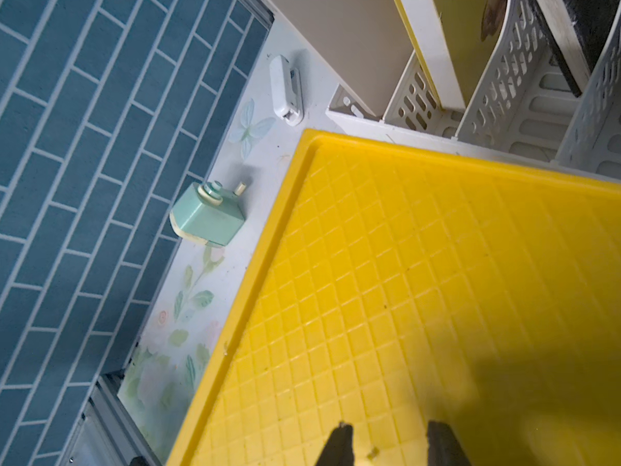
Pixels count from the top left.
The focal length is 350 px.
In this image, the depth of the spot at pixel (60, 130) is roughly 60.7 cm.
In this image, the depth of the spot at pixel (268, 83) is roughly 64.1 cm.
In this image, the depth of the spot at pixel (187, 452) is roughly 16.6 cm.
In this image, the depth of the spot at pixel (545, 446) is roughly 7.9 cm.
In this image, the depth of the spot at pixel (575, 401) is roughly 7.7 cm.
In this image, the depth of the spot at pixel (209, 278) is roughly 59.8 cm.
